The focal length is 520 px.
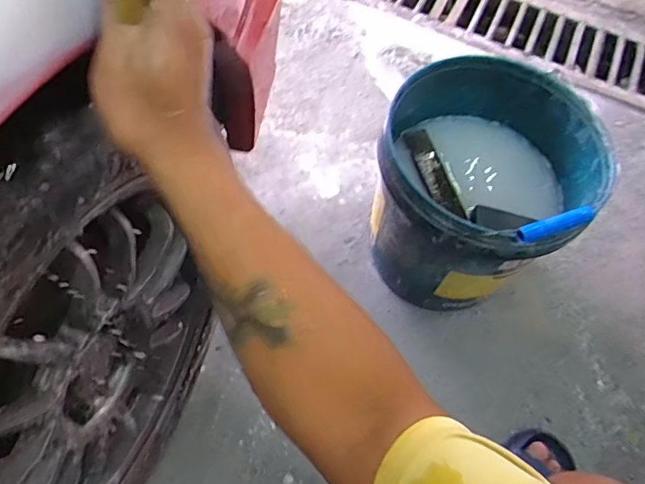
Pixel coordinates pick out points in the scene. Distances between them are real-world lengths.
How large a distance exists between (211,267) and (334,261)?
63.1 cm

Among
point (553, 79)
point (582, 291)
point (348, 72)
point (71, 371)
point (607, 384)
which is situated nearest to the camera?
point (71, 371)

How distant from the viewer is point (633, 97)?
52.16 inches

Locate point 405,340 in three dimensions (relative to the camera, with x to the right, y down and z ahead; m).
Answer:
(0.146, 0.173, 0.917)

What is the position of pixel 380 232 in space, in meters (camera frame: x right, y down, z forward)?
(0.096, -0.016, 0.854)

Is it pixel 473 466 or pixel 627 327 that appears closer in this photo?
pixel 473 466

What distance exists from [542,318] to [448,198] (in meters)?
0.330

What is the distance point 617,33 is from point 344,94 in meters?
1.013

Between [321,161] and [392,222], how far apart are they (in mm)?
356

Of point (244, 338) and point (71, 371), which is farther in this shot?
point (71, 371)

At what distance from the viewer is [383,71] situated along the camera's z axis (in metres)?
1.231

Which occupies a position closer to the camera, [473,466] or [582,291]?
[473,466]

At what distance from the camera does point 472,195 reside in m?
0.944

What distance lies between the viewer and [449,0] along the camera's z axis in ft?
4.753

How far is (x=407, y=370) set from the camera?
0.379 metres

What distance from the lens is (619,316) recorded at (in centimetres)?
98.7

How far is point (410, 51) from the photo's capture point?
1256mm

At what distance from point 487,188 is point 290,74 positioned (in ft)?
1.664

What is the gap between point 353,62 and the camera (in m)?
1.221

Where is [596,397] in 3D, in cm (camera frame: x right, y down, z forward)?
(47.0, 26.7, 89.4)

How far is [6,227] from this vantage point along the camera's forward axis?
0.314 metres

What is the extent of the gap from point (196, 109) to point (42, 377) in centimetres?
29.3

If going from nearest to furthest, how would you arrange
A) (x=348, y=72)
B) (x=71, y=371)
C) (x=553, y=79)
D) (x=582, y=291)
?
(x=71, y=371), (x=553, y=79), (x=582, y=291), (x=348, y=72)
